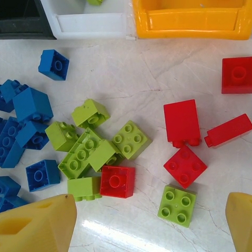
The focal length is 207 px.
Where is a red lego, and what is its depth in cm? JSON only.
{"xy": [184, 165], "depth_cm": 20.6}
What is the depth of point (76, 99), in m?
0.283
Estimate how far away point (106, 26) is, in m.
0.244
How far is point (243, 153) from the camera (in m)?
0.207
